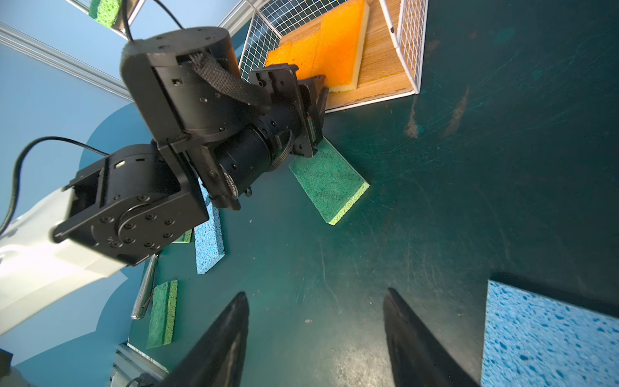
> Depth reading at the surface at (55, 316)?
Approx. 0.559 meters
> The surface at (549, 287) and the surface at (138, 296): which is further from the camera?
The surface at (138, 296)
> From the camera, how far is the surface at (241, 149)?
Approx. 0.191 meters
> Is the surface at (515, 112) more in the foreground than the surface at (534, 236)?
Nope
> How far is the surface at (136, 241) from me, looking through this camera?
Approx. 0.164 meters
